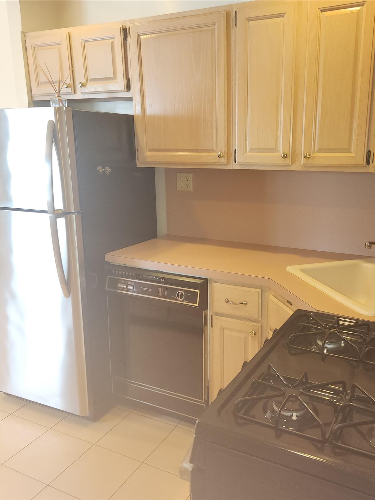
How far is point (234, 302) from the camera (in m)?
2.076
